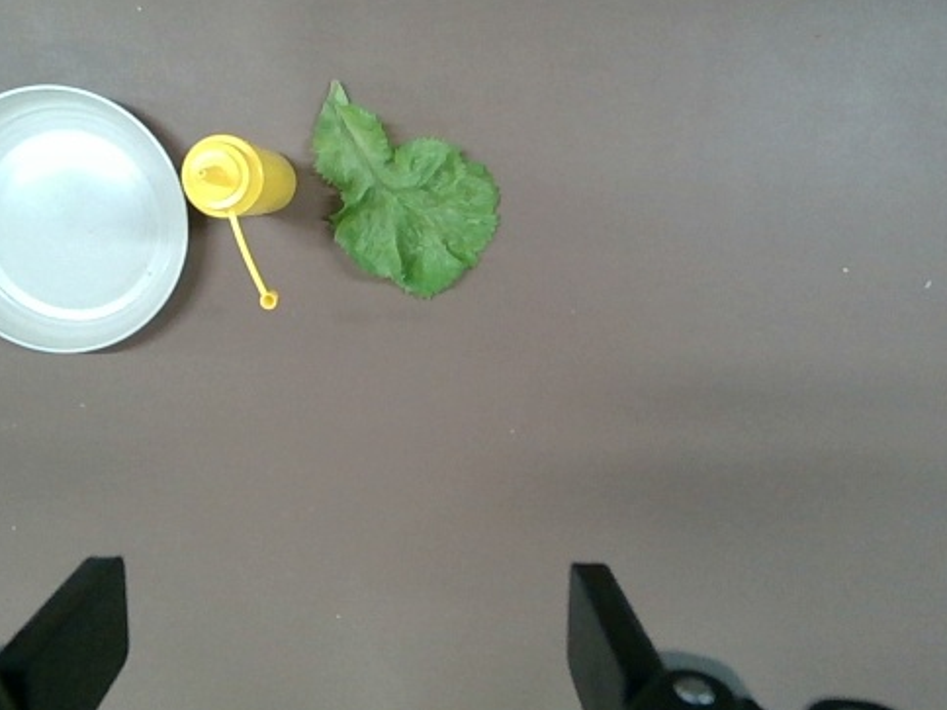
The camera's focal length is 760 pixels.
Depth-wise, along the approach, the green lettuce leaf lies in front of the fingers by 41 centimeters.
On the wrist cam picture, the yellow squeeze bottle is away from where the fingers aim, vertically, by 10 centimeters up.
Relative to the gripper, the yellow squeeze bottle is on the left.
Moving straight along its axis, the tool tip reaches the level of the yellow squeeze bottle after 28 centimeters.
